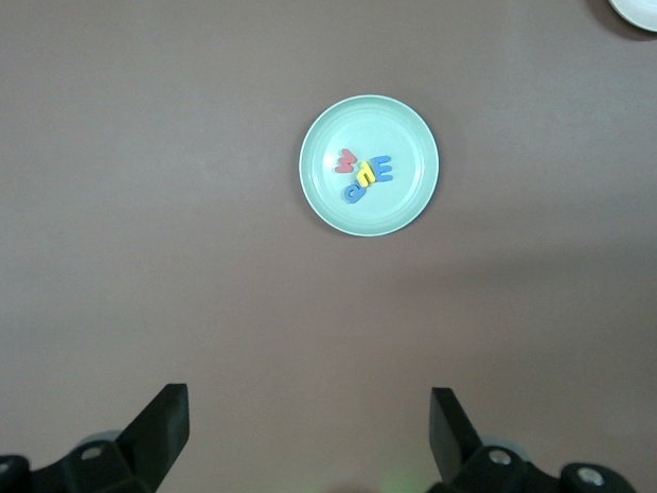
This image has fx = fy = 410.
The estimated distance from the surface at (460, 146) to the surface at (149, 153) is 46.5 centimetres.
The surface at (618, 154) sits 59.6 centimetres from the camera.
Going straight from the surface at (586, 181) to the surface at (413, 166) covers 26.1 centimetres.
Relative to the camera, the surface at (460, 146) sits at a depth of 60.4 centimetres.
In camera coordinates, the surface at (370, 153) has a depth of 60.6 centimetres.
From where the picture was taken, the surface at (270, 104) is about 60.6 centimetres away.
